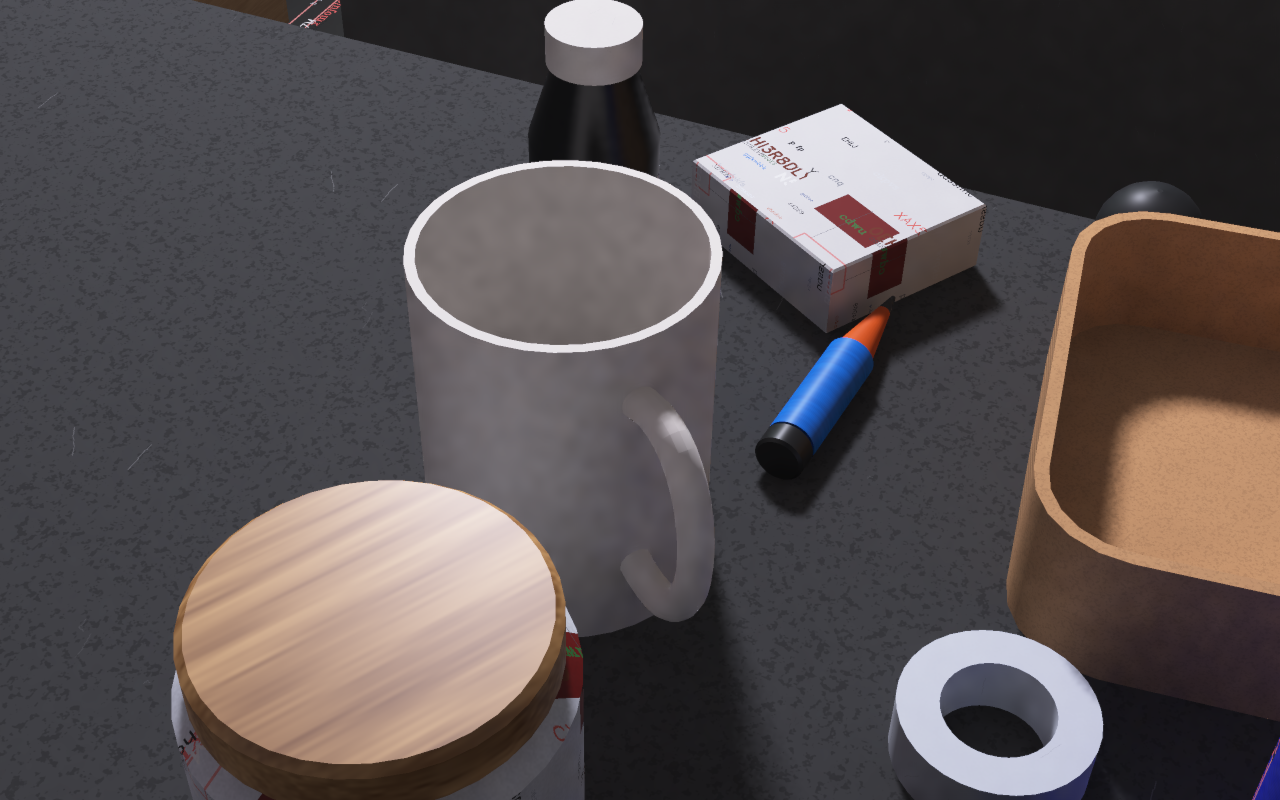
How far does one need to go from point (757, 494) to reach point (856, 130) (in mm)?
179

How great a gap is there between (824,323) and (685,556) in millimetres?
188

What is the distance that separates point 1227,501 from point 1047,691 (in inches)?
4.69

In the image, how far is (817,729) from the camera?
472 millimetres

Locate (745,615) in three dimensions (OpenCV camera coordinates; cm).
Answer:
(3.2, 6.5, 50.3)

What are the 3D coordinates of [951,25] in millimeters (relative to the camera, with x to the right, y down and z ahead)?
(184, -221, 987)

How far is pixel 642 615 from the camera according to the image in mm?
500

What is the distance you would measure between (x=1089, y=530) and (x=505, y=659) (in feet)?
0.845

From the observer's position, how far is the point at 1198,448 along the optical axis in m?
0.556

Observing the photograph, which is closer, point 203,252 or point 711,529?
point 711,529

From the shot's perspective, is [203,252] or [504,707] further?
[203,252]

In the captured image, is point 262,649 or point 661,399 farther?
point 661,399

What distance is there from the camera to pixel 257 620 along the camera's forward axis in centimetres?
33.9

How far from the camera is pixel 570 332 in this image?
0.526 metres

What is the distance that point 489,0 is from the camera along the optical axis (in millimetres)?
1110

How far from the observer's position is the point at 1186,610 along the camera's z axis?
45.9cm

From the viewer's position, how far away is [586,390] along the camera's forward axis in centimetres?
43.1
